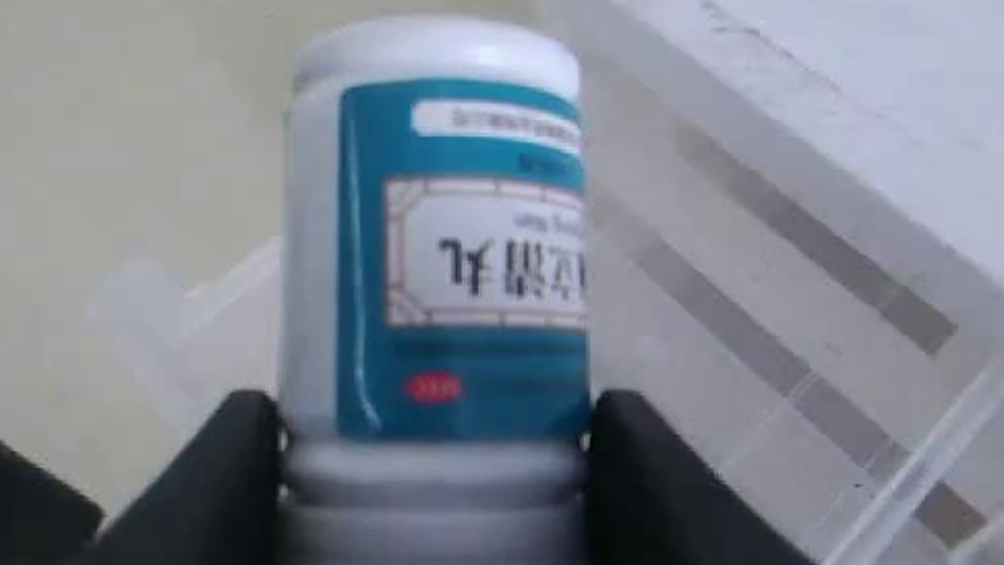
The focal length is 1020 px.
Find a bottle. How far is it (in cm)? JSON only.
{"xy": [433, 350], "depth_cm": 9.8}
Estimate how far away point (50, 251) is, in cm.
46.6
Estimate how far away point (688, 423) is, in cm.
35.0
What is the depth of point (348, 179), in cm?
10.3
